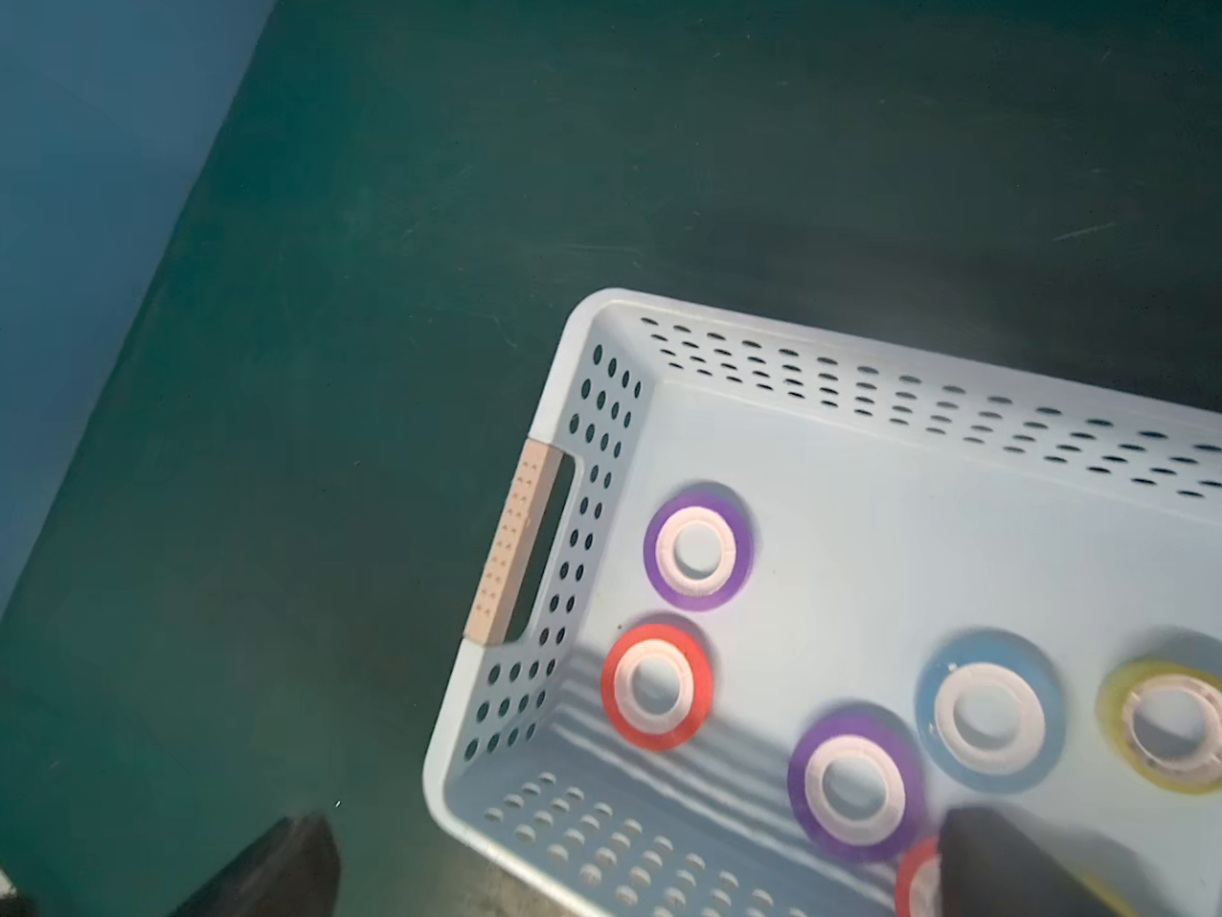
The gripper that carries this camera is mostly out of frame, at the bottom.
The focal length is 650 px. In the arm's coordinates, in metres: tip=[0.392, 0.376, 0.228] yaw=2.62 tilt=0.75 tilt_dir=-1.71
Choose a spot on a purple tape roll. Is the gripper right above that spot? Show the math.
Purple tape roll: at (856, 737)
Going straight down, the gripper lands at: (776, 729)
Error right in the picture ~ 0.035 m
Error up in the picture ~ -0.002 m
Picture right, in the arm's axes = (cos(yaw), sin(yaw)) = (cos(2.62), sin(2.62)) = (-0.867, 0.498)
Picture up, in the arm's axes = (-sin(yaw), cos(yaw)) = (-0.498, -0.867)
Move = error right * picture right + error up * picture up = 0.035 * (-0.867, 0.498) + (-0.002) * (-0.498, -0.867) = (-0.029, 0.019) m
Goal = tip + move = (0.392, 0.376) + (-0.029, 0.019) = (0.363, 0.395) m
Distance to move = sqrt((-0.029)**2 + 0.019**2) = 0.035 m
Lined up (within 0.02 m)? 0.035 >= 0.02, so no
